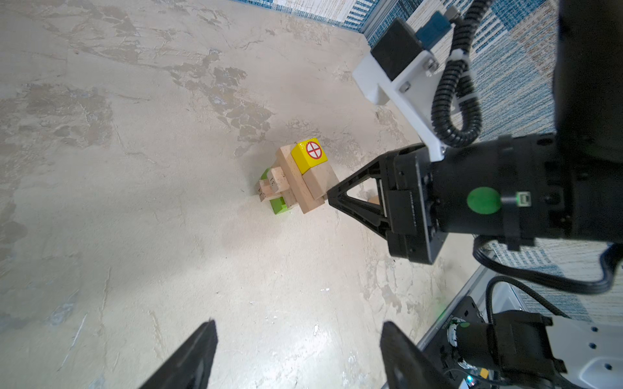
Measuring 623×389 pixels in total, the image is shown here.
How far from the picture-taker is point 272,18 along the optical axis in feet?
1.667

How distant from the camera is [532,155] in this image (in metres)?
0.117

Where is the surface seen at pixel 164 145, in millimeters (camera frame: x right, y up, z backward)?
(-179, 52, -291)

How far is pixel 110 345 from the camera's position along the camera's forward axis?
0.666ft

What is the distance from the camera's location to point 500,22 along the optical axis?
1.610ft

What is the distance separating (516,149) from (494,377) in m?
0.472

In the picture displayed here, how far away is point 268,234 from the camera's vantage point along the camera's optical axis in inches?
12.32

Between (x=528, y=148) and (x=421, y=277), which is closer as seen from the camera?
(x=528, y=148)

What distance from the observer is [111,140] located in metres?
0.265

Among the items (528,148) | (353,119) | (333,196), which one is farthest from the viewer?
(353,119)

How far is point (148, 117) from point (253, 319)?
282mm

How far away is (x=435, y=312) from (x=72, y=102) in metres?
0.630

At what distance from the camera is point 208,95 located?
0.351m

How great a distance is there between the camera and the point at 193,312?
241 millimetres

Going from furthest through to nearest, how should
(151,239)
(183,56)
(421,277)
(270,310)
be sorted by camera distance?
(421,277)
(183,56)
(270,310)
(151,239)

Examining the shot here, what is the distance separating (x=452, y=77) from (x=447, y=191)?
0.210ft

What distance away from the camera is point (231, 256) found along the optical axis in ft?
0.917

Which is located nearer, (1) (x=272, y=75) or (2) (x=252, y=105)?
(2) (x=252, y=105)

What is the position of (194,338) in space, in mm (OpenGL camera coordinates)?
(-37, -50, -77)

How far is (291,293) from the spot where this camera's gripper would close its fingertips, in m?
0.221

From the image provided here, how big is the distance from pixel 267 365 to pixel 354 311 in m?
0.143

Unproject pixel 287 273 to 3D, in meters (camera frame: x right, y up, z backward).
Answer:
(-0.016, -0.113, -0.305)

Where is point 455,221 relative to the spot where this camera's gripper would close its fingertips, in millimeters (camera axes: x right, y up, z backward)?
(101, 30, -47)

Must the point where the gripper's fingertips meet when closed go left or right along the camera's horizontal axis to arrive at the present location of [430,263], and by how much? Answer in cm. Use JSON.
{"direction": "right", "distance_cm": 8.3}

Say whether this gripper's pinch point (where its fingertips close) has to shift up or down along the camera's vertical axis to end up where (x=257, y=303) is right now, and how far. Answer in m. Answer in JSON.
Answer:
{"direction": "down", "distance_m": 0.086}

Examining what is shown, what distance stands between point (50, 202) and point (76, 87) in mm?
140

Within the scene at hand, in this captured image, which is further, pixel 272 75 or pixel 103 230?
pixel 272 75
